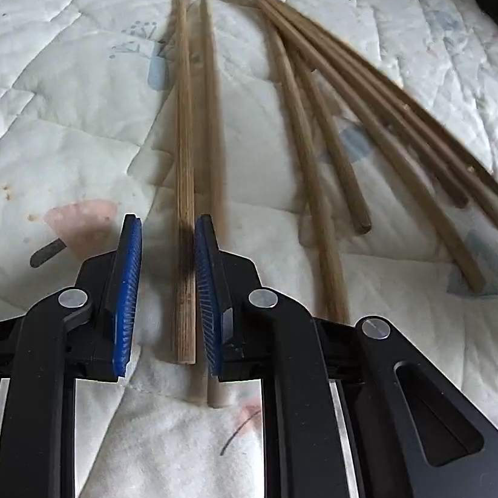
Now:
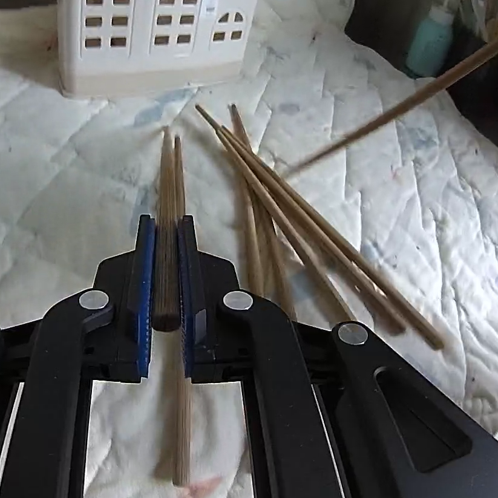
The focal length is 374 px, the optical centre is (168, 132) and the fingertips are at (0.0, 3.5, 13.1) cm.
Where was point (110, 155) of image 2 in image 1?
[119, 11]
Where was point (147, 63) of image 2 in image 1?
out of view
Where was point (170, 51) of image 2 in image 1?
out of view
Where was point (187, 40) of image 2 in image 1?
out of view
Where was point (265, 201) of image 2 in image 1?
[305, 50]
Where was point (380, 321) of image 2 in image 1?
[441, 189]
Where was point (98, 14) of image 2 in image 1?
out of view
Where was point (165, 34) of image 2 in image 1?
out of view
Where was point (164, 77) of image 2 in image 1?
out of view
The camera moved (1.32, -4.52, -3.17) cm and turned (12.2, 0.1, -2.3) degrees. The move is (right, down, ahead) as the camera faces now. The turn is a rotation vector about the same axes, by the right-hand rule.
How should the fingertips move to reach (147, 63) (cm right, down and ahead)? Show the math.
In image 1: out of view, so can't triangulate
Depth ≈ 33.5 cm
Right of the camera = (x - centre x) * depth / focal length = (147 - 168) * 33.5 / 374 = -1.9 cm
Down from the camera = (y - centre y) * depth / focal length = (63 - 132) * 33.5 / 374 = -6.2 cm
From the fingertips = (right, down, depth) - fingertips = (-1.9, -6.2, 33.5) - (0.0, 3.5, 13.1) = (-1.9, -9.7, 20.4) cm
Between the fingers? no
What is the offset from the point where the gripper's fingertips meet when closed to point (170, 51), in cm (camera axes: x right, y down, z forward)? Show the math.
In image 1: out of view, so can't triangulate
Depth ≈ 33.7 cm
Right of the camera = (x - centre x) * depth / focal length = (170 - 168) * 33.7 / 374 = 0.2 cm
Down from the camera = (y - centre y) * depth / focal length = (51 - 132) * 33.7 / 374 = -7.3 cm
From the fingertips = (right, down, depth) - fingertips = (0.2, -7.3, 33.7) - (0.0, 3.5, 13.1) = (0.2, -10.8, 20.6) cm
Between the fingers? no
